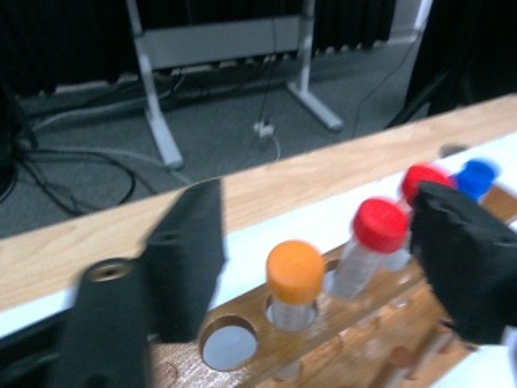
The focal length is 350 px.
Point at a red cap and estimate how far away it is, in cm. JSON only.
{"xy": [380, 222], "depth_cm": 13.0}
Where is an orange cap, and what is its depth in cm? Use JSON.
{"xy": [296, 265], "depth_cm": 12.7}
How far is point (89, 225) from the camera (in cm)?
32.1
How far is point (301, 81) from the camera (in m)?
1.753
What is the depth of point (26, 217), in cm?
113.6
